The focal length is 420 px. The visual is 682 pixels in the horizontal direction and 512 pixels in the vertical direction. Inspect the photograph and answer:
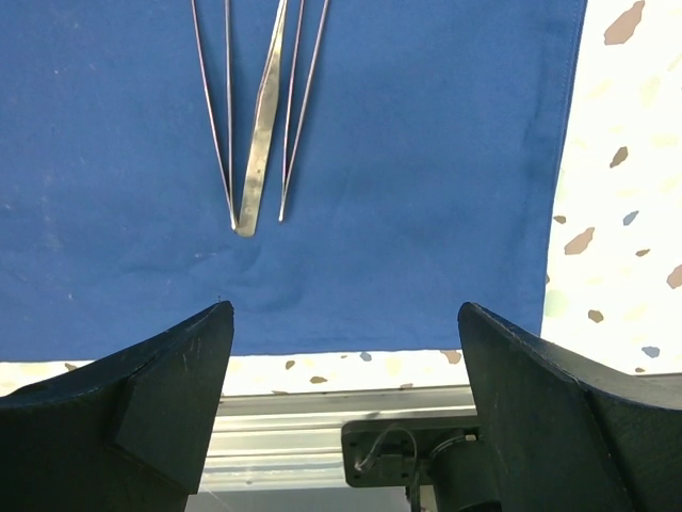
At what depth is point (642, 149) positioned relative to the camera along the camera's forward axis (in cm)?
23.1

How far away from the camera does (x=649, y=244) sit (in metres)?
0.258

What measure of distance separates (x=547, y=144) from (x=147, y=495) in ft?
0.752

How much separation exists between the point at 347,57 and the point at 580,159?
0.140m

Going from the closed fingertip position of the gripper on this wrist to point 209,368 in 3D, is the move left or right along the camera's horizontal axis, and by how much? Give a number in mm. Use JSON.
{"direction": "left", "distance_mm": 40}

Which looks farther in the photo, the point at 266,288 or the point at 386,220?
the point at 266,288

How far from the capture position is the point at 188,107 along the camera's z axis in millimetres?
215

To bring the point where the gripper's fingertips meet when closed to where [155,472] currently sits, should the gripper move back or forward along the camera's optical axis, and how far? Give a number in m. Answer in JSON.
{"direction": "back", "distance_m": 0.060}

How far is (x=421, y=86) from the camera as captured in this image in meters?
0.211

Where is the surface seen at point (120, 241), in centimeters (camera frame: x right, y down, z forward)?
(-13.7, -1.3, 25.0)

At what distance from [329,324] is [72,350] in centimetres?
18.5

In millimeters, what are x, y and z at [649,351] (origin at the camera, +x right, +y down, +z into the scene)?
(216, 64, 298)

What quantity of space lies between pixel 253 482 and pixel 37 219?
0.269m

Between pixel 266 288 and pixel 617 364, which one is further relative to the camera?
pixel 617 364

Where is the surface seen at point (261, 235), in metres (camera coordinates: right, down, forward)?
(-0.052, -0.016, 0.247)

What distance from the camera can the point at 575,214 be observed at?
0.249 meters

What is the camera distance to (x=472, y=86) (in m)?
0.211

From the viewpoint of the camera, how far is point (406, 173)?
0.754ft

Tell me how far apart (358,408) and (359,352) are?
65 millimetres

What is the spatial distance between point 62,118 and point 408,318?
0.227 m

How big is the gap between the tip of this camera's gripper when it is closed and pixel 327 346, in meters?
0.143

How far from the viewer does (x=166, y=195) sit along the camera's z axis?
23.5cm

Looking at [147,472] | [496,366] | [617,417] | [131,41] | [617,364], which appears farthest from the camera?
[617,364]

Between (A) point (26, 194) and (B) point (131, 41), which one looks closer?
(B) point (131, 41)

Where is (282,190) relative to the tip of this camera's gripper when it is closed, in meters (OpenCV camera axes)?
(-0.035, -0.058, 0.082)

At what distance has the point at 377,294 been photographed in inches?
10.51

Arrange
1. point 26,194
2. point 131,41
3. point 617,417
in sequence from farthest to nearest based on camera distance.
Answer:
point 26,194 → point 131,41 → point 617,417
